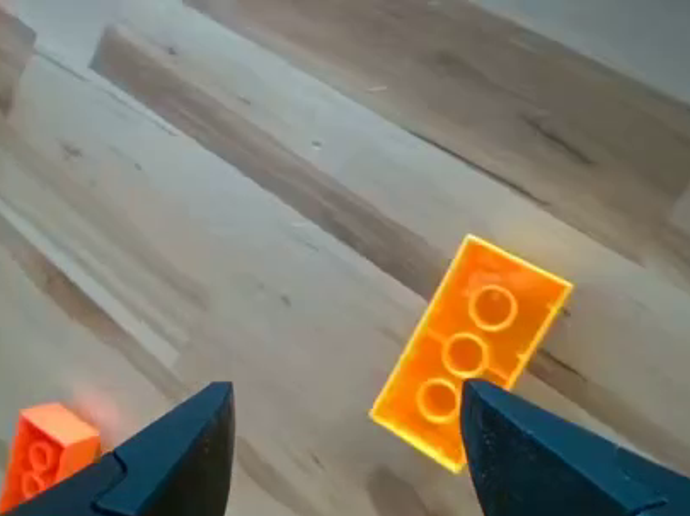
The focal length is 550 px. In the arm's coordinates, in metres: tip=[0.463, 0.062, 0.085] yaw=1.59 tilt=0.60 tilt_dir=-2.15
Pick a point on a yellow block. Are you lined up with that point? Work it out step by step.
Yellow block: pixel (471, 351)
Going straight down, the gripper lands at: (442, 365)
Error right in the picture ≈ 0.008 m
Error up in the picture ≈ 0.005 m
Picture right, in the arm's axes = (cos(yaw), sin(yaw)) = (cos(1.59), sin(1.59)) = (-0.019, 1.000)
Picture up, in the arm's axes = (-sin(yaw), cos(yaw)) = (-1.000, -0.019)
Move = error right × picture right + error up × picture up = 0.008 × (-0.019, 1.000) + 0.005 × (-1.000, -0.019) = (-0.005, 0.008) m
Goal = tip + move = (0.463, 0.062) + (-0.005, 0.008) = (0.458, 0.070) m
Distance to move = √((-0.005)² + 0.008²) = 0.009 m
Lined up (within 0.02 m)? 0.009 < 0.02, so yes
